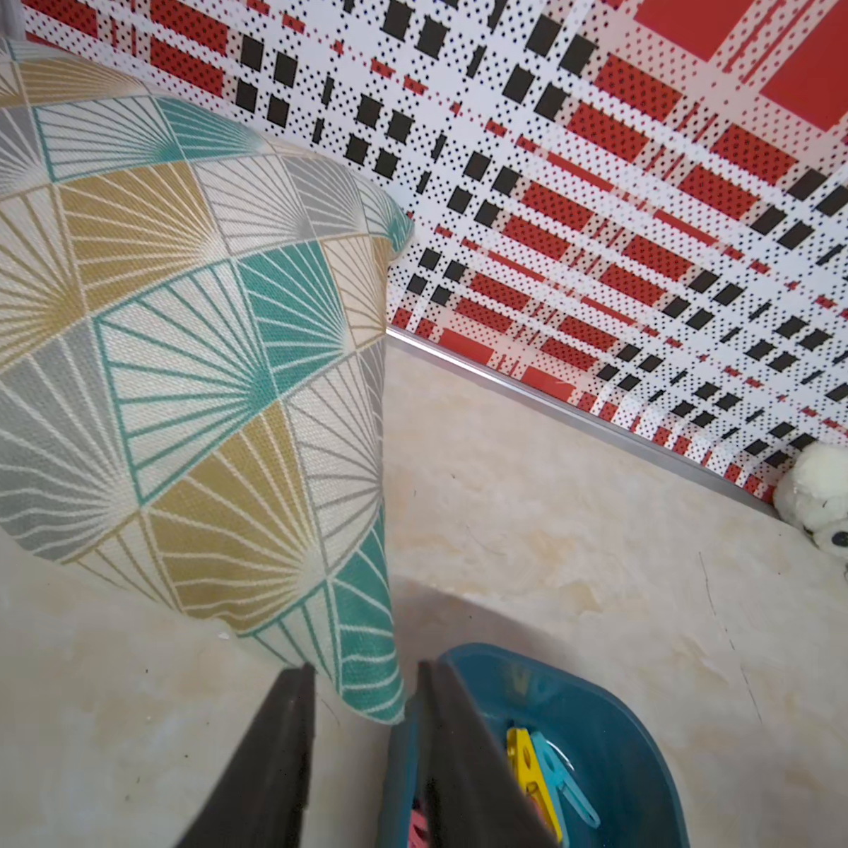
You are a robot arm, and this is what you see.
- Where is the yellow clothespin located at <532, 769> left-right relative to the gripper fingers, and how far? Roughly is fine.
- 11 cm to the right or so.
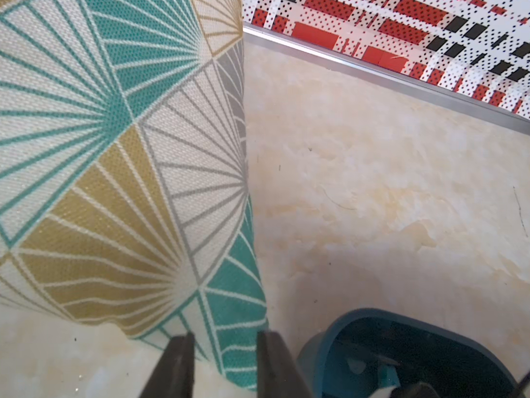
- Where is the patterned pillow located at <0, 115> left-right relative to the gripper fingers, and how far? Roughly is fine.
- 9 cm to the left or so.
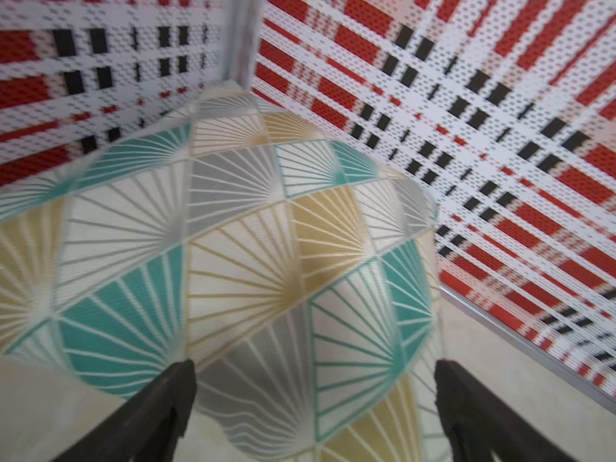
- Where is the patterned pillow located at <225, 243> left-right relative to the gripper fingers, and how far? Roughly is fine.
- 5 cm to the left or so.
